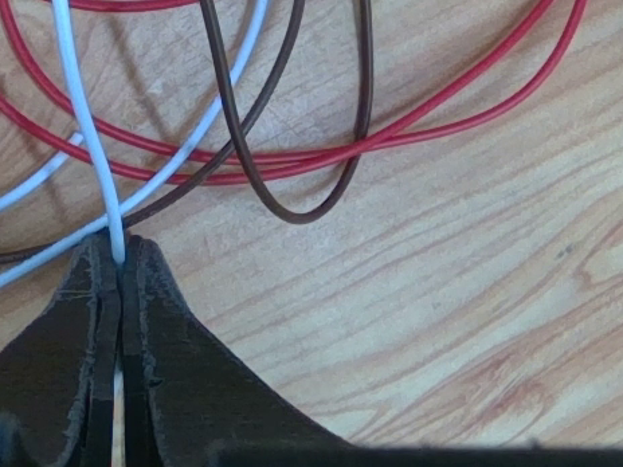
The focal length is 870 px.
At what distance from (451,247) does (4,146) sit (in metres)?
0.086

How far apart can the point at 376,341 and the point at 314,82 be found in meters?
0.051

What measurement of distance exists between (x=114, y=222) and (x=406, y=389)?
0.070 m

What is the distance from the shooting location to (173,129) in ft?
0.492

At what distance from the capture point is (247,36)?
14.9cm

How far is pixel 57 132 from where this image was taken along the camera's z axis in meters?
0.143

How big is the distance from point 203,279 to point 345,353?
32mm

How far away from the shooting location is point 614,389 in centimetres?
19.6

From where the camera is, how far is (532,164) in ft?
0.581

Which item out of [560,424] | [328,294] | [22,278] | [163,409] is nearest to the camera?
[163,409]

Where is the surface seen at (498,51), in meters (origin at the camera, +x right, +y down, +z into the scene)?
(0.033, -0.033, 0.167)

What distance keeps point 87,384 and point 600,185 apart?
12.7 cm

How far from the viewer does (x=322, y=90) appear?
15.8 cm

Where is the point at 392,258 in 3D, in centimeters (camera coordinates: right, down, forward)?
(1.4, 0.4, 17.1)

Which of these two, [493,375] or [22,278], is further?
[493,375]

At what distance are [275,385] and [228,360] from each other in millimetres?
73

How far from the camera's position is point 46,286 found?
0.148 meters

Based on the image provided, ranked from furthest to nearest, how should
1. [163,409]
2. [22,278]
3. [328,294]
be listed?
[328,294] → [22,278] → [163,409]

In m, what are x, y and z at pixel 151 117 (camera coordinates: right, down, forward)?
(-0.028, -0.020, 0.148)

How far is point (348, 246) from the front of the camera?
0.548ft

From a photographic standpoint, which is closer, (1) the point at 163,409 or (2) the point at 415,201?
(1) the point at 163,409

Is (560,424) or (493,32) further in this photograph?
(560,424)

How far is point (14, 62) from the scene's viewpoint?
0.450 feet
